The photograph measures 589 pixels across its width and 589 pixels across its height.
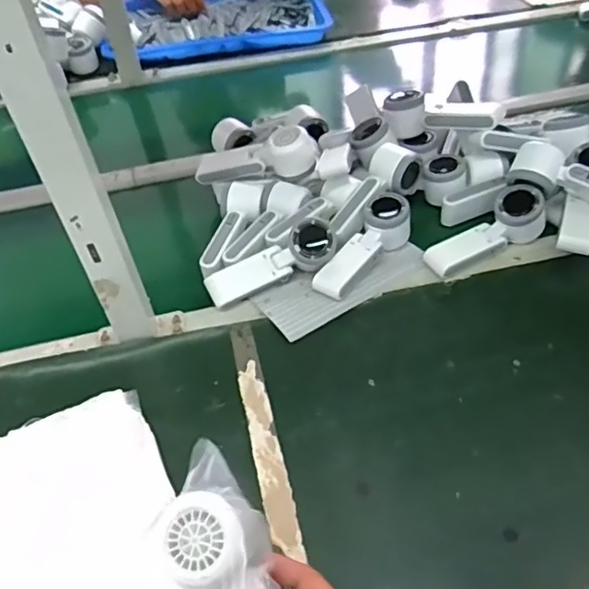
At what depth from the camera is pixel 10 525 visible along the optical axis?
483 millimetres

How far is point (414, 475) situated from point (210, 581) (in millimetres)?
248

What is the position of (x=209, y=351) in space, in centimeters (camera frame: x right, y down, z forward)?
(-9.5, 6.3, 63.6)

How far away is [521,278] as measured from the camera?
697 millimetres

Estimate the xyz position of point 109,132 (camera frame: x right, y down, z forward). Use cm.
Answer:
(-36.7, -32.3, 116.1)

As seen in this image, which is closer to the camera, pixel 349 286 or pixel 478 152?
pixel 349 286

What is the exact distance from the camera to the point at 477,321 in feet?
2.13

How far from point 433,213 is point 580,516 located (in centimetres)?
43.9

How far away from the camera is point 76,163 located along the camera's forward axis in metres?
0.50

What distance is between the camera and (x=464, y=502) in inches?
19.80

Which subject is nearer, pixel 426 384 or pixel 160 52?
pixel 426 384

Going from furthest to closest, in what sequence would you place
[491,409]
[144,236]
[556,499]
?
[144,236], [491,409], [556,499]

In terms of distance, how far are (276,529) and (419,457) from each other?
0.492 ft

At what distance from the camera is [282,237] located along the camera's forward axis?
0.72 m

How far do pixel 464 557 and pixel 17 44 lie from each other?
530 mm

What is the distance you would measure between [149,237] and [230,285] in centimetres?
46.9

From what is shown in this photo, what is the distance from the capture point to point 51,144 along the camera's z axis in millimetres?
476

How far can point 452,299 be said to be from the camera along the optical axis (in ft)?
2.21

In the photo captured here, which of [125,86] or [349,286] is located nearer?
[349,286]

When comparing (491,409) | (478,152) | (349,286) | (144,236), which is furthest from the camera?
(144,236)

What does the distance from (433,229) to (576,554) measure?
44.5 centimetres

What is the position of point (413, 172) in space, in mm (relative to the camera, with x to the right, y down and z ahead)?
(159, -161, 763)

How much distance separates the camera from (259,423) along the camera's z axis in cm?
57.0
